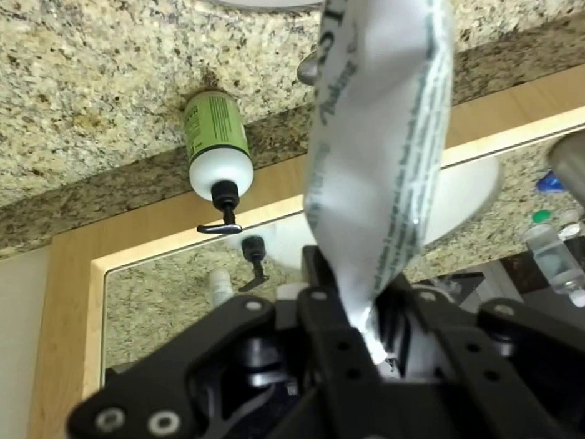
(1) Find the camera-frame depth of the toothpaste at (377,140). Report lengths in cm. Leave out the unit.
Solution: 11.6
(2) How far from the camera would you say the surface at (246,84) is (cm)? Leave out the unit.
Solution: 53.2
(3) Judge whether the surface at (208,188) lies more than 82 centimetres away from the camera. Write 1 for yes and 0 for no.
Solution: 0
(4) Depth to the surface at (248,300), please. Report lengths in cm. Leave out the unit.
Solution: 11.9
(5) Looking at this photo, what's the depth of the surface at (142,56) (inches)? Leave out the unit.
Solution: 18.8
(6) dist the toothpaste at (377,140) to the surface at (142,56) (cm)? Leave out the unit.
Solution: 43.2
